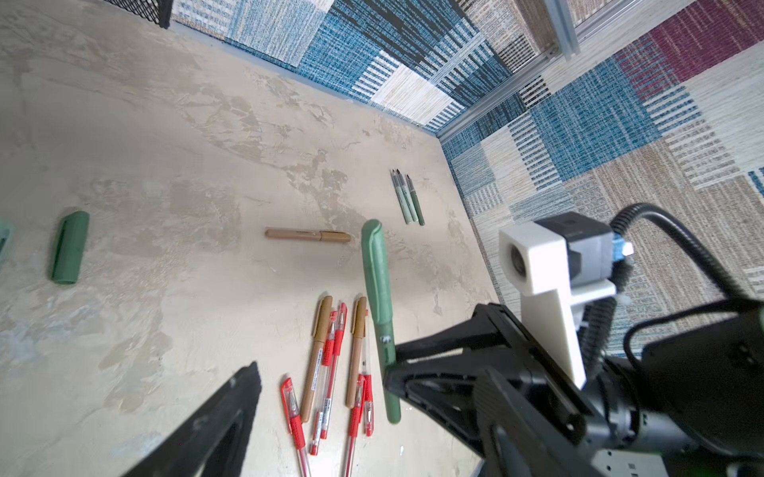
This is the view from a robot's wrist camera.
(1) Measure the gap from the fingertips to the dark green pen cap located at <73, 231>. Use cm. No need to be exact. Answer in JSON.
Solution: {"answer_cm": 28}
